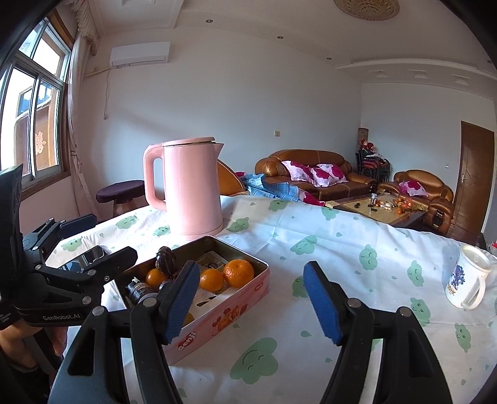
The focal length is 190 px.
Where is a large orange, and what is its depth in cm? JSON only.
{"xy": [239, 271], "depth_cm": 27.4}
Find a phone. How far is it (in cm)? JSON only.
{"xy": [92, 253], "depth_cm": 32.2}
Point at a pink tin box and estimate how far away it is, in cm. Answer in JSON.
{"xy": [237, 302], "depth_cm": 21.9}
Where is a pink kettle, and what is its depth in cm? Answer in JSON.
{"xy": [192, 204], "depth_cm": 40.4}
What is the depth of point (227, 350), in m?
0.181
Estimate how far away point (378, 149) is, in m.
3.461
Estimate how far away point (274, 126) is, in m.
2.774
